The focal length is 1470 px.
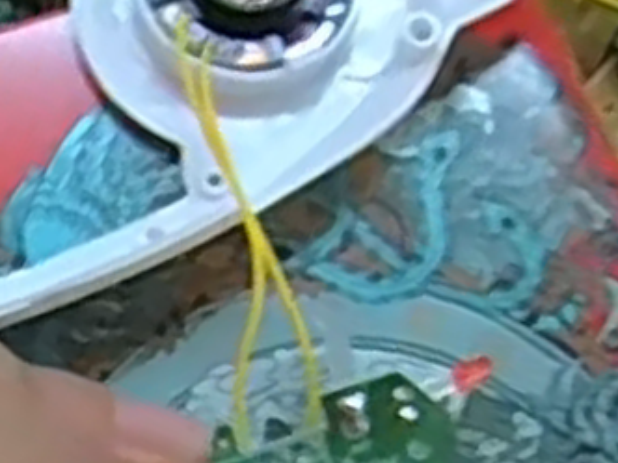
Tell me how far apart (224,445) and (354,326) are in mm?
29

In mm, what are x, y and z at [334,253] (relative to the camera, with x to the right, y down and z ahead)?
(3, 3, 196)

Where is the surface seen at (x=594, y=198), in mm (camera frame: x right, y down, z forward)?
(39, -5, 202)

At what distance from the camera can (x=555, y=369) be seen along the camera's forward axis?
194 mm

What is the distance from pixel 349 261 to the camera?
19.6 cm

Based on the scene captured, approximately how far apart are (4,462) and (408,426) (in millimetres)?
54

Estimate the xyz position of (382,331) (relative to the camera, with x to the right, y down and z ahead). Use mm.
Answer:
(10, 13, 194)

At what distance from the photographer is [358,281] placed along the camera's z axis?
0.196 metres

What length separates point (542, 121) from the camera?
0.205 m

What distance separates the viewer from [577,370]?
0.638 feet

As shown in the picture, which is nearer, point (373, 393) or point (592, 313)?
point (373, 393)

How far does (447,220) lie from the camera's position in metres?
0.200

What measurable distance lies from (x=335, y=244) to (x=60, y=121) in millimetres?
41

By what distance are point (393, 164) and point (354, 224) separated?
0.010 metres

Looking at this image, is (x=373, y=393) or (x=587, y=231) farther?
(x=587, y=231)

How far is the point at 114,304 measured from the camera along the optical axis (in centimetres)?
19.2

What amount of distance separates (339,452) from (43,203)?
5.3 centimetres

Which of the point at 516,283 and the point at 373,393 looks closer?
the point at 373,393

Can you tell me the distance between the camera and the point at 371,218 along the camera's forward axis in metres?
0.199

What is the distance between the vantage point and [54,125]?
199mm
